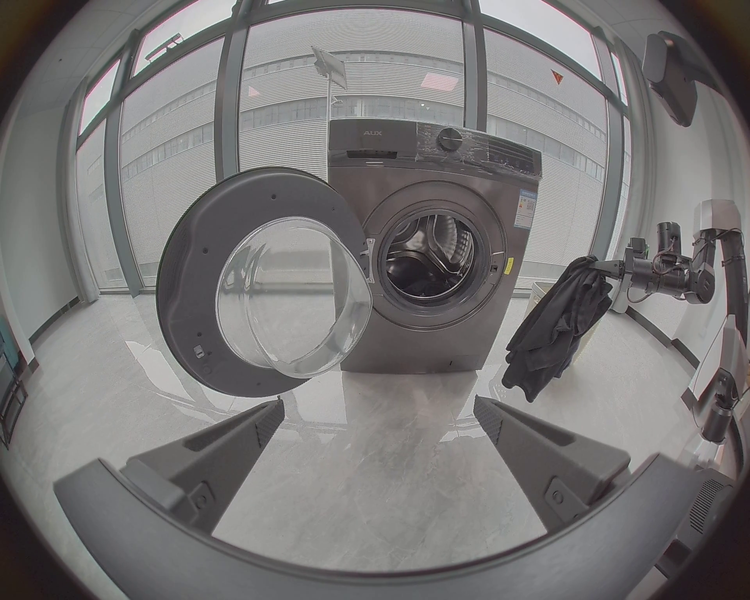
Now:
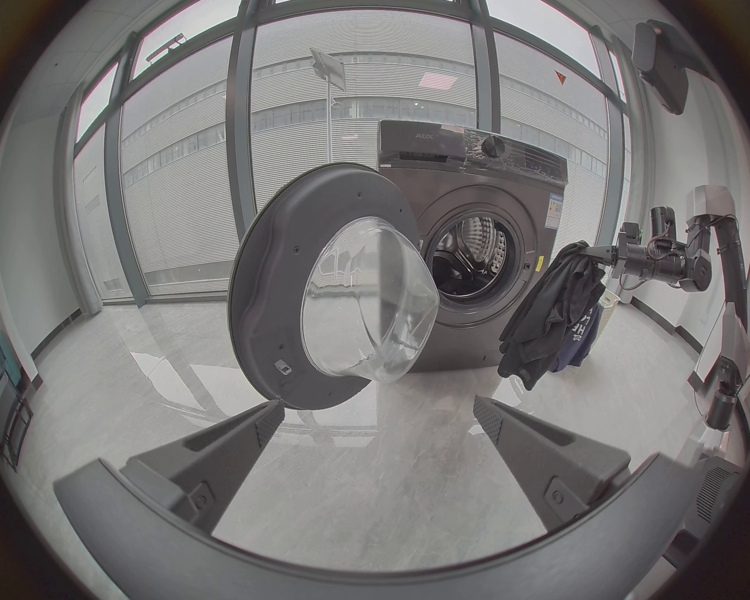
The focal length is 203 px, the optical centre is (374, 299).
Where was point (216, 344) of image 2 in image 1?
hidden
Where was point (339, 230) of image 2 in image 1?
[251, 231]
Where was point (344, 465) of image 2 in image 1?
[292, 457]
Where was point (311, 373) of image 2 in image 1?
[233, 361]
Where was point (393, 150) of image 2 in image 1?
[341, 148]
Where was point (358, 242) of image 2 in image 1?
[273, 242]
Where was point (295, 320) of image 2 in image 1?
[211, 311]
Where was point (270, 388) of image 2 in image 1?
[195, 370]
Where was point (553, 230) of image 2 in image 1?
[525, 229]
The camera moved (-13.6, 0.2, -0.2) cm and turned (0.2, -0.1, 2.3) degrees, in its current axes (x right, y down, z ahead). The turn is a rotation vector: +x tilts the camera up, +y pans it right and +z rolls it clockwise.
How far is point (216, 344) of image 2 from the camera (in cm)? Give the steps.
Match in image 1: hidden, so can't triangulate
Estimated depth: about 89.9 cm
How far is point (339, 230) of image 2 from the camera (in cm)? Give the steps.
Match in image 1: (251, 231)
Lens distortion: too large to triangulate
Estimated depth: about 26.5 cm
